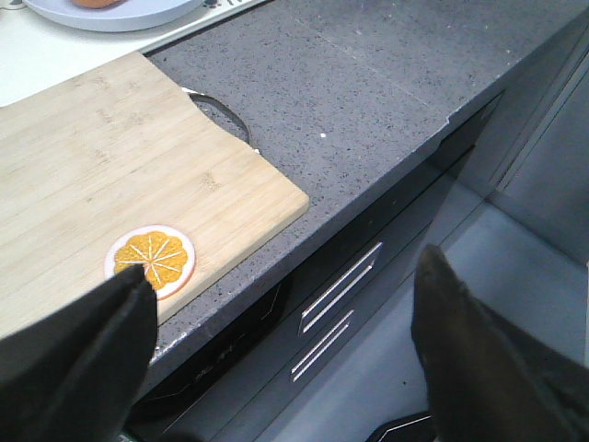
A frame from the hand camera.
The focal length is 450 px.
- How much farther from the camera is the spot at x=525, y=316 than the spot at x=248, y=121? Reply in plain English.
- by 847 millimeters
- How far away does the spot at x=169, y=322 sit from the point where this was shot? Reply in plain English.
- Maybe 301 millimeters.
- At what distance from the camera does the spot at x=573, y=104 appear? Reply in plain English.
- I'd say 1026 millimeters.
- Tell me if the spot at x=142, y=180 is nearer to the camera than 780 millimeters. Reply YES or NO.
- YES.
